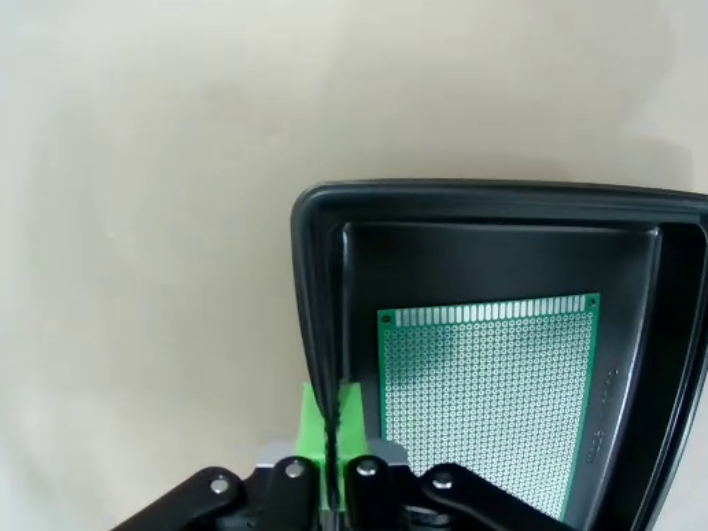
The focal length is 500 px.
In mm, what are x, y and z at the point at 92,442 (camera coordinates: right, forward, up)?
(-103, 169, -71)

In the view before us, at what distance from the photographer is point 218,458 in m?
0.17

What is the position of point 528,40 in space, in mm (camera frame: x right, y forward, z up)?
(56, 140, 71)

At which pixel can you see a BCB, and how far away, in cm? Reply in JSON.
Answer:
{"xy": [491, 405], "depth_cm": 16.2}

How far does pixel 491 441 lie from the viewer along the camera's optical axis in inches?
6.53

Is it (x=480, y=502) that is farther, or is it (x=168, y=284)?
(x=168, y=284)

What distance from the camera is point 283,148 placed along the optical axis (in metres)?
0.15

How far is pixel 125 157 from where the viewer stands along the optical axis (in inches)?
5.67

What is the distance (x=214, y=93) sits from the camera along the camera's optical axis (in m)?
0.14

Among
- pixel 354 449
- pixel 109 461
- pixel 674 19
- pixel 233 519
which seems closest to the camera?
pixel 233 519

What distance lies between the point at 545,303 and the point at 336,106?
9.1 cm

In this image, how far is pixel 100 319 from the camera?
0.515 feet

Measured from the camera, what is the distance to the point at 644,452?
153mm

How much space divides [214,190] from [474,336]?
3.70 inches

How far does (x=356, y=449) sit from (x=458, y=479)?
0.03 m

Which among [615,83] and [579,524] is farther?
[579,524]

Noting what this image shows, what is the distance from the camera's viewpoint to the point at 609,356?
0.16 meters

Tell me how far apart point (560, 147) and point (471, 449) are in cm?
10.8
